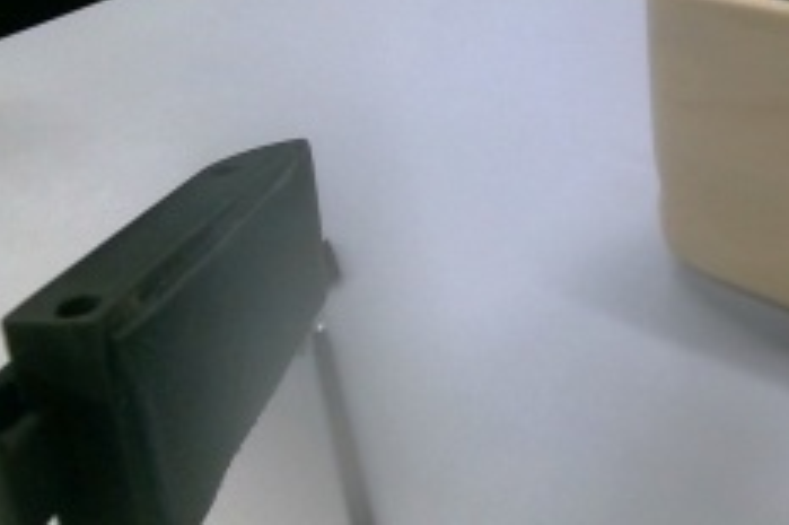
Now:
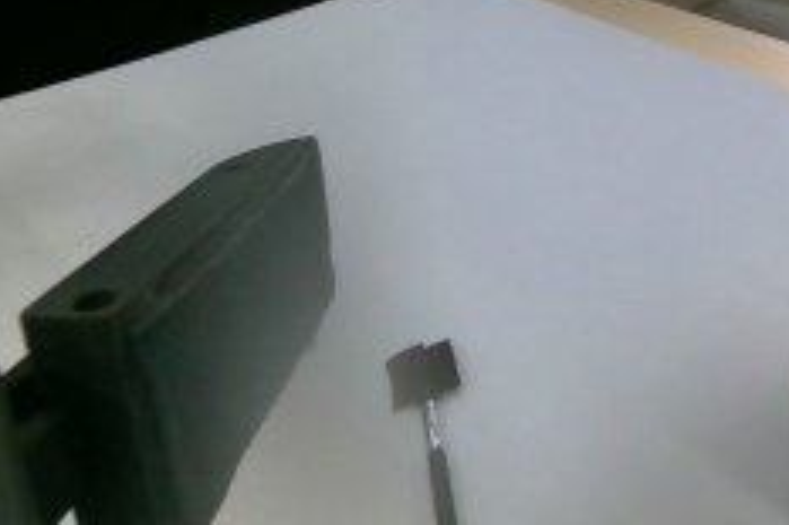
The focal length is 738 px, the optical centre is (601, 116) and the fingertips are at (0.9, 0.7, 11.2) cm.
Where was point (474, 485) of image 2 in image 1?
[357, 356]
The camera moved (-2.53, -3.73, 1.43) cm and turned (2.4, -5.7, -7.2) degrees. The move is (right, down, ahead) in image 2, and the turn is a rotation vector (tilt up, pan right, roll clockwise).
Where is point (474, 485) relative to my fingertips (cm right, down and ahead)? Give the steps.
In image 1: (357, 356)
Lens distortion: small
Without the rotation = (357, 356) rotated by (-2.4, 5.7, 7.2) degrees = (404, 355)
Disparity in y = 355 - 485 = -130 px
Pixels from centre = 355 - 116 = 239 px
Depth = (focal length × move down - pixels from centre × move ahead) / disparity = (738 × (-3.73) - 239 × 1.43) / (-130) = (-2752.74 - 341.77) / (-130) = -3094.51 / (-130) = 23.8 cm
Right of the camera = (x - centre x) × depth / focal length = (474 - 601) × 23.8 / 738 = -4.1 cm
Down from the camera = (y - centre y) × depth / focal length = (485 - 116) × 23.8 / 738 = 11.9 cm
From the fingertips = (right, down, depth) - fingertips = (-4.1, 11.9, 23.8) - (0.9, 0.7, 11.2) = (-5.0, 11.2, 12.6) cm
Would closing now pinch that exact spot? no
